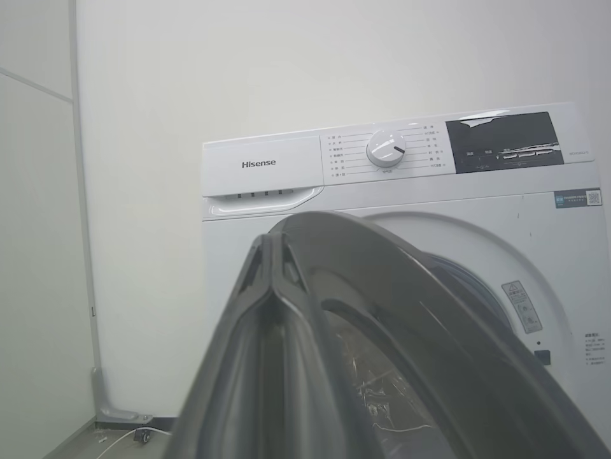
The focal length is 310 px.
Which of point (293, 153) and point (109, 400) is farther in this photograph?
point (109, 400)

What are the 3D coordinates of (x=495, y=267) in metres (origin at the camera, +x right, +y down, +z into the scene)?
(0.283, 0.057, 0.484)

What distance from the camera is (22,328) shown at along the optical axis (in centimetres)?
85.7

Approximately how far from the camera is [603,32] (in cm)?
98.8

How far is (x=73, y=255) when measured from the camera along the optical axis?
1.06 meters

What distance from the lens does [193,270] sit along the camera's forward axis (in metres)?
1.11

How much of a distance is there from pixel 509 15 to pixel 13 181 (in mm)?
1632

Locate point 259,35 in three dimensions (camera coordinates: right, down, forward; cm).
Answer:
(-16.4, -68.7, 107.5)

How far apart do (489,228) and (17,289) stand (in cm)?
118.4

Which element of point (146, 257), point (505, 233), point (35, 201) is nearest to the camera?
point (505, 233)

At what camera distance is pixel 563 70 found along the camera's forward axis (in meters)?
1.01

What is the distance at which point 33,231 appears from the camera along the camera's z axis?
0.91m

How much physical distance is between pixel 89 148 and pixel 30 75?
300mm

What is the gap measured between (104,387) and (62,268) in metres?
0.49

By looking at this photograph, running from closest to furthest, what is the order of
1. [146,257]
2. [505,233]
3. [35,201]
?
[505,233] < [35,201] < [146,257]

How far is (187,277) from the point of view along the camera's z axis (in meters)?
1.11

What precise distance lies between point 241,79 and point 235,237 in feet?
2.67

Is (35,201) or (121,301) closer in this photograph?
(35,201)

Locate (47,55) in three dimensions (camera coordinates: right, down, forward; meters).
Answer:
(-0.881, -0.593, 0.971)

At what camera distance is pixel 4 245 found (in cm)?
81.4

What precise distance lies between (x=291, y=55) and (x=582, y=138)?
2.922ft

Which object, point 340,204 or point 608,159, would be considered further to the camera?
point 608,159

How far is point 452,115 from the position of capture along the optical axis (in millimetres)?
493
